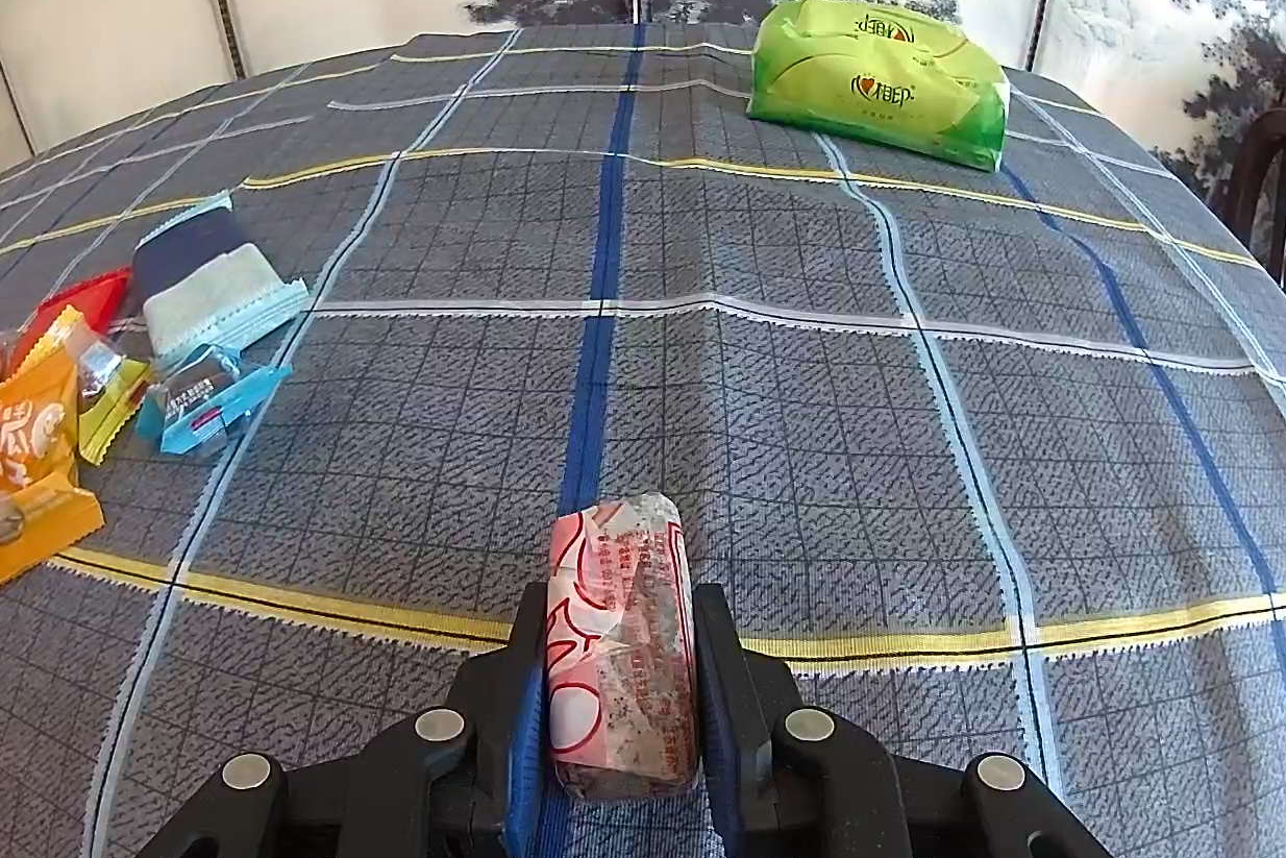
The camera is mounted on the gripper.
Wider than 10mm? I mean the pink snack packet near (619, 588).
yep
camera to the pink snack packet near (619, 588) distance pls
(Unit: millimetres) Leave out the unit.
105
